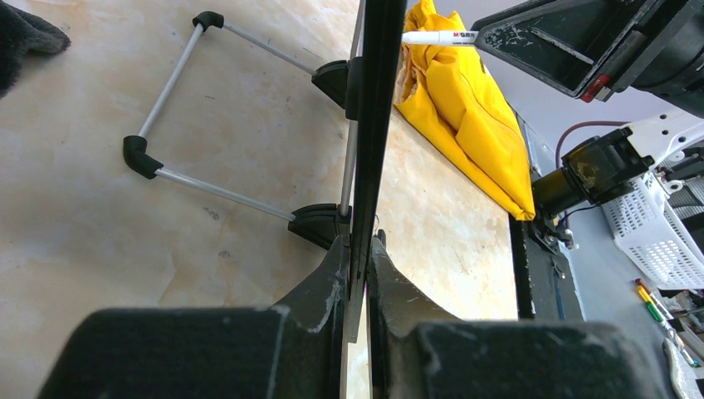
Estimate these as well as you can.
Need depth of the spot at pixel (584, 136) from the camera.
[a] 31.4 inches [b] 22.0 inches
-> [a] 31.4 inches
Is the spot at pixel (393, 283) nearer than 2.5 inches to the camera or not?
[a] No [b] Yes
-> [a] No
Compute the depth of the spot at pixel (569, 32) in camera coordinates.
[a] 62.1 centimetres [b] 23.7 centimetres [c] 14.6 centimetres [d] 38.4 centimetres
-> [b] 23.7 centimetres
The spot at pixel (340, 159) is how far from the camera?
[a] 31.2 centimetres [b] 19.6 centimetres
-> [a] 31.2 centimetres
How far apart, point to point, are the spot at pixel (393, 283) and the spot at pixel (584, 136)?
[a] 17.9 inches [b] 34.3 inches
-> [b] 34.3 inches
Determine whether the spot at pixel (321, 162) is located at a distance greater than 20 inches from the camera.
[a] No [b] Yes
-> [a] No
